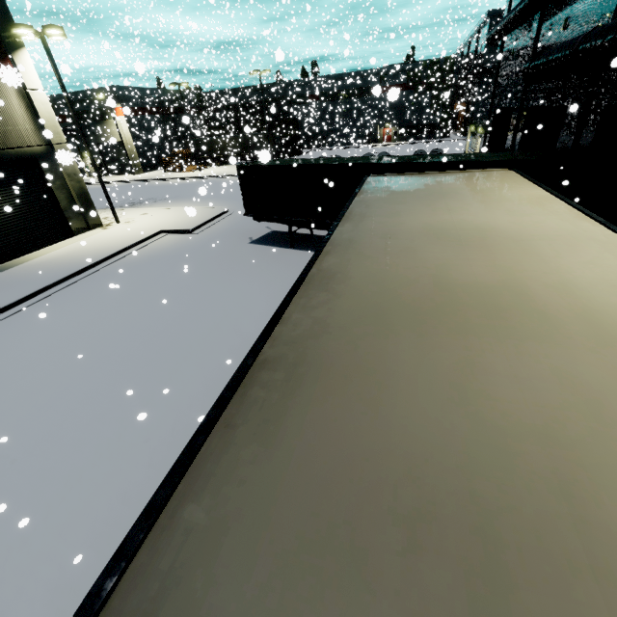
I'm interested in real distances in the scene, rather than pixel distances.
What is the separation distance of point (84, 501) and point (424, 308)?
6.39m

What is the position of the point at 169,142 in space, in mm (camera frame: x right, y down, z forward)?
(-23326, -27846, 51656)

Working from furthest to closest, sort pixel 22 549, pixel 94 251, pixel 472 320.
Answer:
pixel 94 251 > pixel 22 549 > pixel 472 320

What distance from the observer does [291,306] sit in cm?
219

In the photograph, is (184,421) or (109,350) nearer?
(184,421)

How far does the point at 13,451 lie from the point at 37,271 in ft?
37.1

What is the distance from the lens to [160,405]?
6.87 metres

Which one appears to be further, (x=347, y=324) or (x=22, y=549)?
(x=22, y=549)

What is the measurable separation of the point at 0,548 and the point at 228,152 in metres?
49.4

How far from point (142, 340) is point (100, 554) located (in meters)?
5.63

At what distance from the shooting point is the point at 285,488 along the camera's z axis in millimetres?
1109

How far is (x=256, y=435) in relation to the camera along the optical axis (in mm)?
1309

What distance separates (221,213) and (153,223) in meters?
4.31

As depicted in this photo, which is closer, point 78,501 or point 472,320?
point 472,320

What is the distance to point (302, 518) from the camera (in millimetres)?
1021

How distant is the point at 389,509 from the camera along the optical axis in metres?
1.02

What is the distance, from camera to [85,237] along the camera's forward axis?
18.4 m

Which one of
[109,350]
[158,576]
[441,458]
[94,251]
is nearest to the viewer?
[158,576]

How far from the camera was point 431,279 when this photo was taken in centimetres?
236

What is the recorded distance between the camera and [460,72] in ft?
230

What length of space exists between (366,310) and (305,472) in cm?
116

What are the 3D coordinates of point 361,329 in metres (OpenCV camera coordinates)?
(0.32, 0.13, 1.89)

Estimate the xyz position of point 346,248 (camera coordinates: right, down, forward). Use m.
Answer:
(0.38, -0.60, 3.05)
